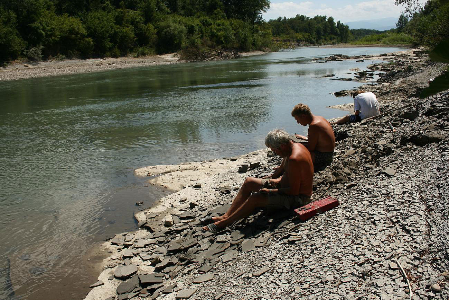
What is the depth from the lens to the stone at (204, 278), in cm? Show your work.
Edges: (192, 281), (213, 274)
True size across the line of sight ≈ 28.2 cm
Apparent size = √((213 - 192)² + (281 - 274)²) = 22 px
Focal length ≈ 360 px
Depth = focal length · true size / apparent size = 360 · 28.2 / 22 = 461.5 cm
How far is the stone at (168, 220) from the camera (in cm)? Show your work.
Edges: (166, 215), (170, 226)
True size across the line of sight ≈ 21.6 cm
Apparent size = √((170 - 166)² + (226 - 215)²) = 12 px
Depth = focal length · true size / apparent size = 360 · 21.6 / 12 = 648.0 cm
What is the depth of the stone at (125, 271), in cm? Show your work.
Edges: (113, 273), (137, 269)
True size across the line of sight ≈ 36.0 cm
Apparent size = √((137 - 113)² + (273 - 269)²) = 24 px
Depth = focal length · true size / apparent size = 360 · 36.0 / 24 = 540.0 cm
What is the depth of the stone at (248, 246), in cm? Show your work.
Edges: (240, 247), (255, 247)
True size across the line of sight ≈ 19.4 cm
Apparent size = 255 - 240 = 15 px
Depth = focal length · true size / apparent size = 360 · 19.4 / 15 = 465.6 cm
